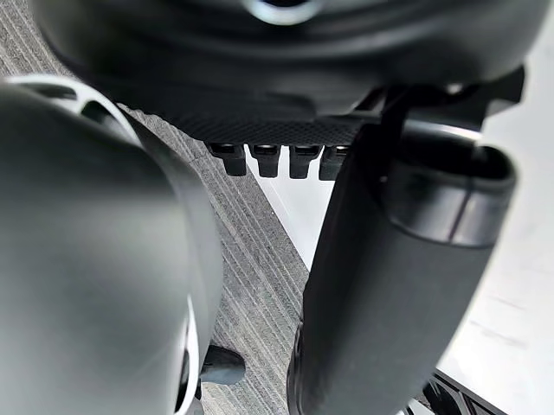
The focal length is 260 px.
Q1. Which one's nearer, point (67, 386) or point (212, 181)?
A1. It's point (67, 386).

Q2. Ranking point (223, 303) and point (326, 361) by distance from the camera, which comes out farther?
A2. The farther one is point (223, 303).

Q3. If you stretched a string from point (326, 361) straight to point (414, 45), how long would it be?
A3. My estimate is 5.8 centimetres.

Q4. Which one is less deep in the scene, point (250, 194) or point (414, 45)?
A4. Closer: point (414, 45)

